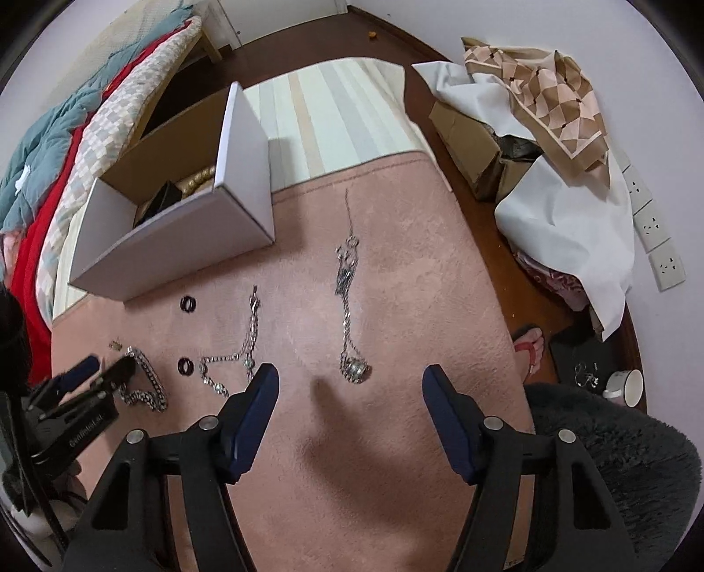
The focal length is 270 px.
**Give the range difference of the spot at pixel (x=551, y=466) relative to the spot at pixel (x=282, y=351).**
-110 mm.

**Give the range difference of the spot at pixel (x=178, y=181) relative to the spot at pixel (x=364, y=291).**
56 mm.

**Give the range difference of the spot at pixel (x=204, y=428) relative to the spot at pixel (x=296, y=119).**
-148 mm.

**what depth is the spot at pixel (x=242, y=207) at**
136 mm.

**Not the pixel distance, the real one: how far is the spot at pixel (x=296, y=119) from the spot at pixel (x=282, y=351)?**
211 mm.

